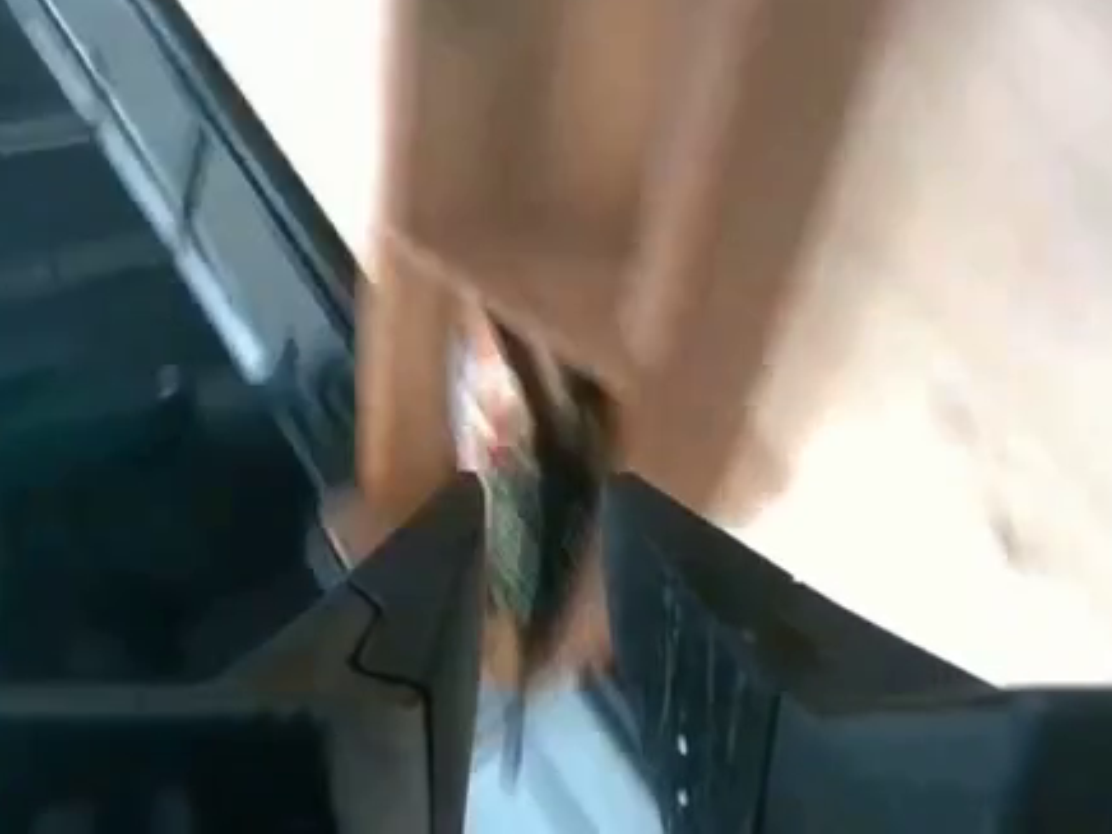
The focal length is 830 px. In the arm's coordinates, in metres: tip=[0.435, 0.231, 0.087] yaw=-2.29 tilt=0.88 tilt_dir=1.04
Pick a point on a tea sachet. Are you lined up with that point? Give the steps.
Tea sachet: pixel (516, 493)
Where the gripper would land, going straight down: (889, 326)
Offset right in the image: about -0.042 m
Offset up in the image: about -0.037 m
Image right, in the arm's axes = (cos(yaw), sin(yaw)) = (cos(-2.29), sin(-2.29)) = (-0.659, -0.752)
Image up, in the arm's axes = (-sin(yaw), cos(yaw)) = (0.752, -0.659)
Move = offset right * image right + offset up * image up = -0.042 * (-0.659, -0.752) + (-0.037) * (0.752, -0.659) = (0.000, 0.056) m
New position = tip + move = (0.435, 0.231) + (0.000, 0.056) = (0.435, 0.287) m
Distance to move = sqrt(0.000^2 + 0.056^2) = 0.056 m
Lined up (within 0.02 m)? 0.056 >= 0.02, so no
